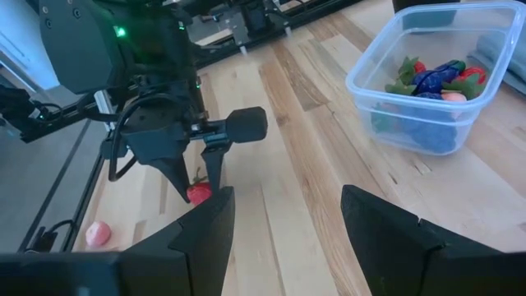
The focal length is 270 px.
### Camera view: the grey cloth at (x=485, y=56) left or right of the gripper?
right

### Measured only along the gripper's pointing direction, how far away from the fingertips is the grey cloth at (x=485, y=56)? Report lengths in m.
0.233 m

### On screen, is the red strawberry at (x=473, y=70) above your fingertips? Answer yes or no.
yes

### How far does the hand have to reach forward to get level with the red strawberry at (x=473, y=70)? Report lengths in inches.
9.1 in

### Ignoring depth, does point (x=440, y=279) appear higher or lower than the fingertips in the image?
lower

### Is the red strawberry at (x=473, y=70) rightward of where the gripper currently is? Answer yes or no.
yes

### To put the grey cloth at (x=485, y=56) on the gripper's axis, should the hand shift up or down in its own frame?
up

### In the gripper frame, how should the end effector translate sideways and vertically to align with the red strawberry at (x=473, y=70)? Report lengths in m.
right 0.236 m, up 0.033 m

